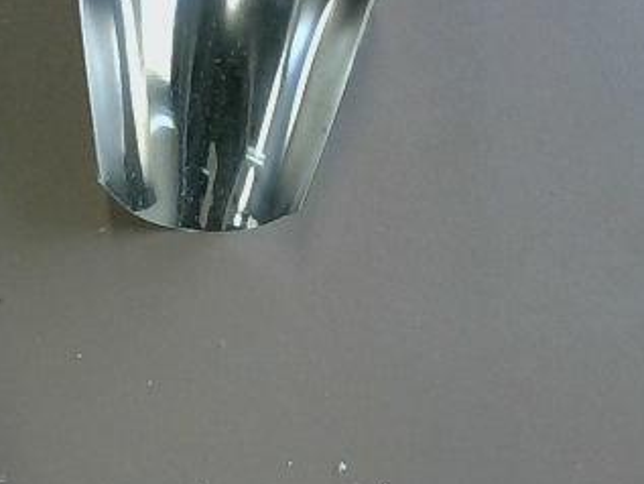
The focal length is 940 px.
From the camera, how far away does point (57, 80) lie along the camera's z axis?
12.58 inches

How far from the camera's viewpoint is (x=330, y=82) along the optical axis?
0.319 meters

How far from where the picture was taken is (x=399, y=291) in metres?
0.347

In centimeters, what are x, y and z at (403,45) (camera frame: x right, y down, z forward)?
(2.8, -7.0, 34.4)

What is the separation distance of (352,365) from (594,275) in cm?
9.6

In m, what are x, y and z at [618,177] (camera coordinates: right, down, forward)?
(0.108, -0.023, 0.363)

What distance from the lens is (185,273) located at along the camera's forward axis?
33.1 centimetres

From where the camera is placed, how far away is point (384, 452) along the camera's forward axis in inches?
13.70

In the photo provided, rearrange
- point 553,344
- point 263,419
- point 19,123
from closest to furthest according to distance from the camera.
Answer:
point 19,123 < point 263,419 < point 553,344

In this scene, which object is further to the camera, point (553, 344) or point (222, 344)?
point (553, 344)

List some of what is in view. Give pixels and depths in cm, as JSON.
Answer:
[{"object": "metal scoop", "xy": [232, 9], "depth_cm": 30.8}]

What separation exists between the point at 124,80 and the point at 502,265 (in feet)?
0.502

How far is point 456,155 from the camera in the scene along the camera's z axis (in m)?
0.350

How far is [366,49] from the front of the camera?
1.123ft

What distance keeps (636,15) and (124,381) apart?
229mm

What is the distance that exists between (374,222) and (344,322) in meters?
0.038

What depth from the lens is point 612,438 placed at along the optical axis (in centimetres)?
36.6

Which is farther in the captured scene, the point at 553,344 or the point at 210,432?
the point at 553,344
